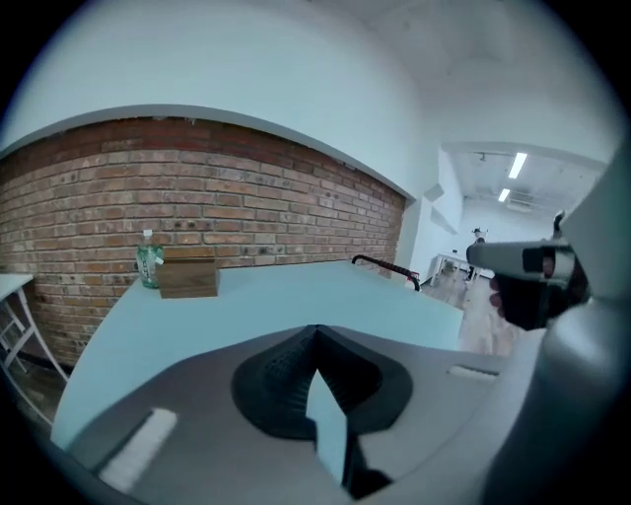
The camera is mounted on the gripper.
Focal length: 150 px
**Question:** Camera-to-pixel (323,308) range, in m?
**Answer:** 0.468

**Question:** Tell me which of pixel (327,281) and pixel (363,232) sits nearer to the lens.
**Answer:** pixel (327,281)

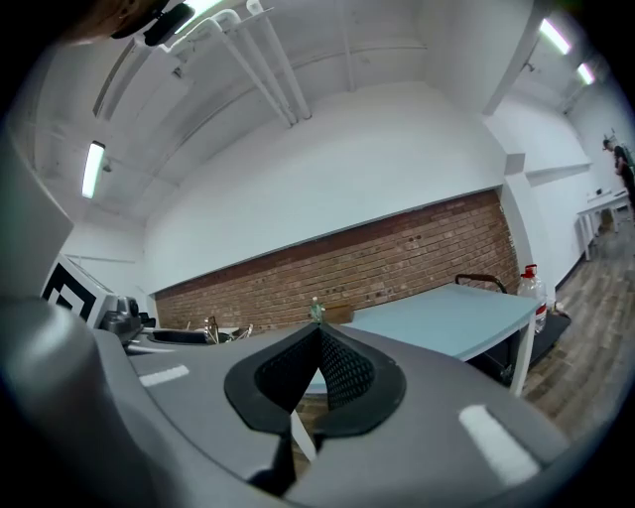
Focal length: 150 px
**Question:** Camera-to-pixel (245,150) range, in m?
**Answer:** 1.460

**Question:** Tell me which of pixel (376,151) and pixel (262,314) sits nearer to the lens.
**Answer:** pixel (376,151)

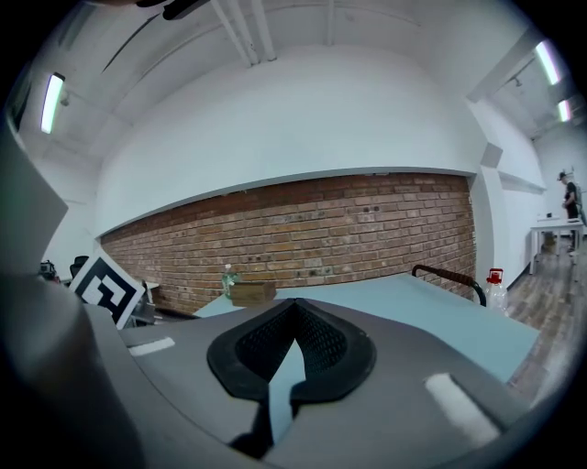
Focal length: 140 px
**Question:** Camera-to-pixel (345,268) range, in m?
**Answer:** 0.795

